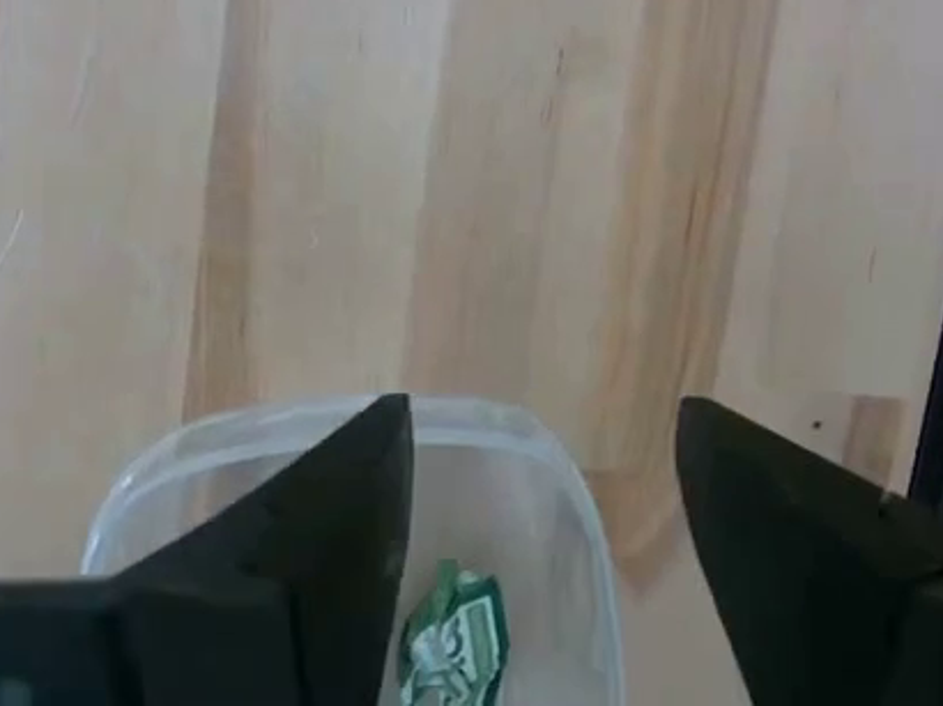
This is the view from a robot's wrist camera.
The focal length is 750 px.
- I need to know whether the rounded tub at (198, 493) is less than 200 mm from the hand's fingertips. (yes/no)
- Yes.
